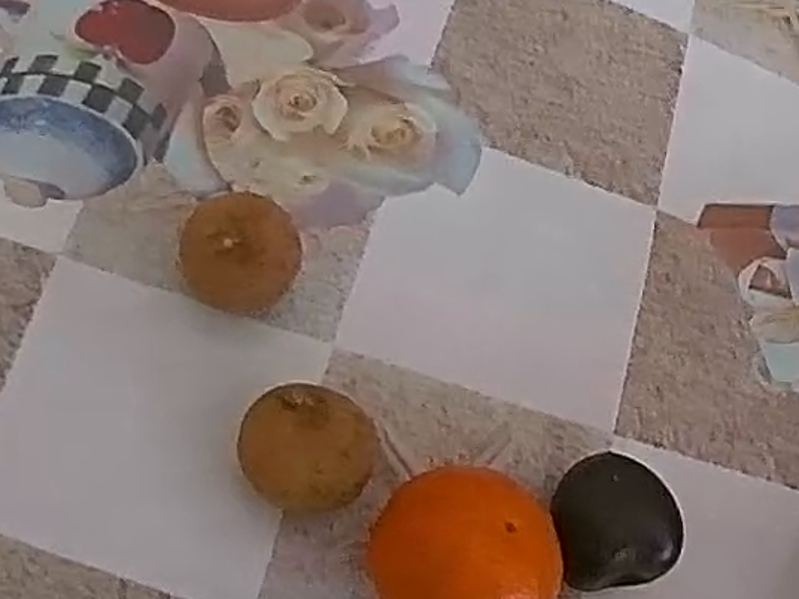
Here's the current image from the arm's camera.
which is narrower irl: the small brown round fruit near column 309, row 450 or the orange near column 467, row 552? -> small brown round fruit
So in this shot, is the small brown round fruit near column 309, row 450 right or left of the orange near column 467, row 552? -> left
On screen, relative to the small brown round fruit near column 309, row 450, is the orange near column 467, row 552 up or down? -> down
